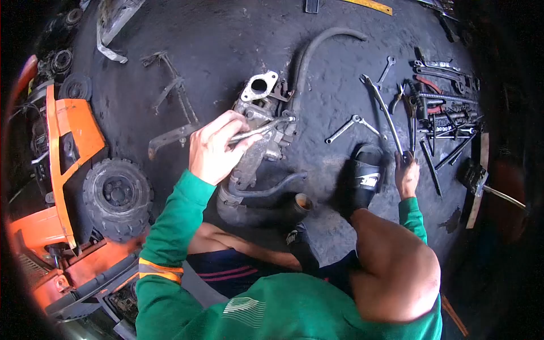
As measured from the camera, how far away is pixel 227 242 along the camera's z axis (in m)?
0.48

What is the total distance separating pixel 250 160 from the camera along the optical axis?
1.364ft

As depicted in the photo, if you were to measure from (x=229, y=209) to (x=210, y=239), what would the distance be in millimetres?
109

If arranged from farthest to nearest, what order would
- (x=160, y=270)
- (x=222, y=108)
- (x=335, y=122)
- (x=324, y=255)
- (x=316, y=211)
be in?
(x=324, y=255), (x=316, y=211), (x=222, y=108), (x=335, y=122), (x=160, y=270)

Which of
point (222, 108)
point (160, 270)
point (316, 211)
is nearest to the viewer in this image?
point (160, 270)

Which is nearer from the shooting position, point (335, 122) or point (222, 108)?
point (335, 122)

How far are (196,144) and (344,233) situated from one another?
2.218ft

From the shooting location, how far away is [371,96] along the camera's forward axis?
45.0 cm

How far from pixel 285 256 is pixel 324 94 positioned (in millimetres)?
540

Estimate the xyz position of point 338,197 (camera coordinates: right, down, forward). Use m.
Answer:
(0.256, 0.102, 0.617)

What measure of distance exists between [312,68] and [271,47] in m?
0.15

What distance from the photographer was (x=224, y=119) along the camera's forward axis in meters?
0.26

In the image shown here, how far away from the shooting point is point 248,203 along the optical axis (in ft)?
1.89

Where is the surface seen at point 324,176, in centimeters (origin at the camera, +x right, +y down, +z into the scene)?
(19.0, 2.1, 59.4)

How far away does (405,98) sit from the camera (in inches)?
15.88

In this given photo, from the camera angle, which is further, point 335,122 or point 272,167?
point 272,167

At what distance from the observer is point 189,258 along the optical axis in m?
0.42

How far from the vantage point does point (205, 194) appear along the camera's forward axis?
284 mm

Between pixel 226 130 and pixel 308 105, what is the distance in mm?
352

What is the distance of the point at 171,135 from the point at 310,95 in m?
0.42

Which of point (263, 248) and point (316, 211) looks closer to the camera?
point (263, 248)

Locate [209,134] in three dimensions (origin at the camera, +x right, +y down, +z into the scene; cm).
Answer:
(-9.2, -5.5, 24.8)

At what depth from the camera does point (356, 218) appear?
18.26 inches
